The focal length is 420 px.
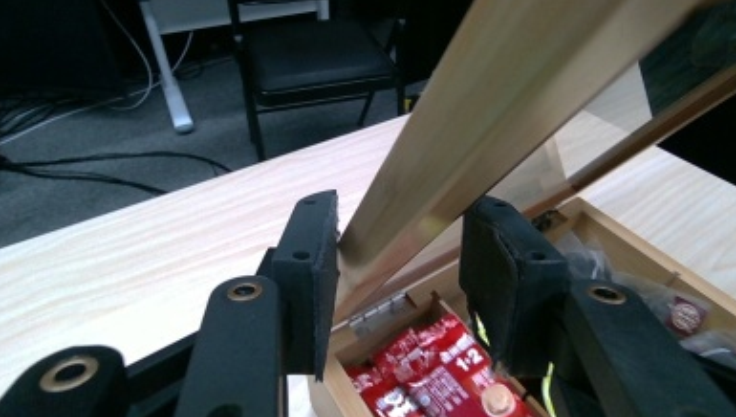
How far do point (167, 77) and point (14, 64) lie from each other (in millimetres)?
508

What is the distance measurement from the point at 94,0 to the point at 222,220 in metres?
1.390

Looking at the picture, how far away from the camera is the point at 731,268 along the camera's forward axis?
35.8cm

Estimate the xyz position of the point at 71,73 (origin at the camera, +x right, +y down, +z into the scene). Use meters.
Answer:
(-1.091, -0.497, 1.499)

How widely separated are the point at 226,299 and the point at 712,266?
435 millimetres

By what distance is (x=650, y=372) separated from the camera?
53 mm

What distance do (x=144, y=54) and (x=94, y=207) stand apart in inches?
31.48

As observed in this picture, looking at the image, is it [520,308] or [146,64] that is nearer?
[520,308]

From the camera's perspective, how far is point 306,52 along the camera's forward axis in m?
1.156

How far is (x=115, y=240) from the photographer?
0.364 m

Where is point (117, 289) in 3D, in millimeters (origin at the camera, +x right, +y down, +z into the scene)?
(-198, 64, 325)

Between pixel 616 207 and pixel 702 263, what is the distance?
8.3cm

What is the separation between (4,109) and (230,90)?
2.961 ft

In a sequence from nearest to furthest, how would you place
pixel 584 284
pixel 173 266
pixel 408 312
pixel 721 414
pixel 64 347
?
pixel 721 414
pixel 584 284
pixel 408 312
pixel 64 347
pixel 173 266

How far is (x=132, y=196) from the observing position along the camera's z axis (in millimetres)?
1340

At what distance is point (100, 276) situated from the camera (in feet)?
1.097

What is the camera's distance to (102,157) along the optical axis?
1.481 m

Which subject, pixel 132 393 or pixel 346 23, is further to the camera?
pixel 346 23

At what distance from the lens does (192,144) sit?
1553 mm

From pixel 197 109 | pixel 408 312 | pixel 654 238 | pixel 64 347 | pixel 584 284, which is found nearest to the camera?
pixel 584 284

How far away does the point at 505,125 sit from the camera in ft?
0.170

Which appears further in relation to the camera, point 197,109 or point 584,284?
point 197,109

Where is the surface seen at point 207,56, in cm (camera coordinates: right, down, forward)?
(-81.4, -77.1, 207.9)
